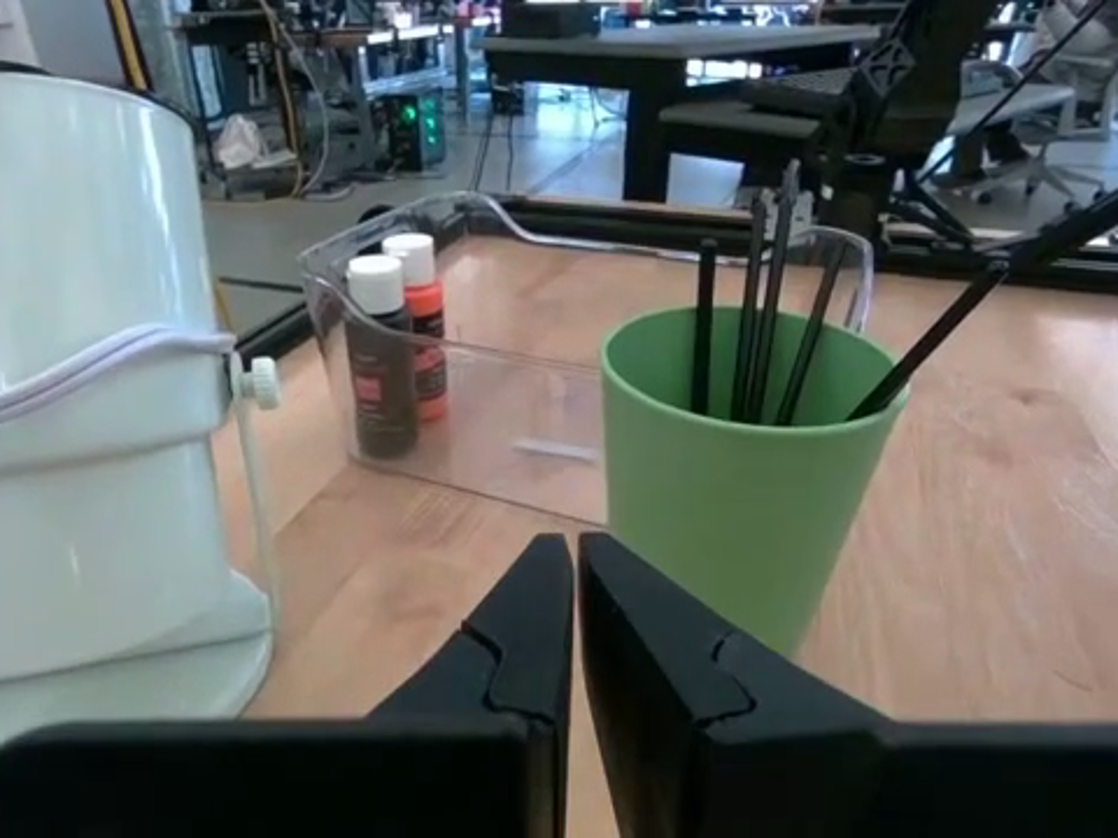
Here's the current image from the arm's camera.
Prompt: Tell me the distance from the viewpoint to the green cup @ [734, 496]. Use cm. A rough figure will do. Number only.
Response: 19

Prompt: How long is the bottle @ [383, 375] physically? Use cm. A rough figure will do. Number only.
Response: 10

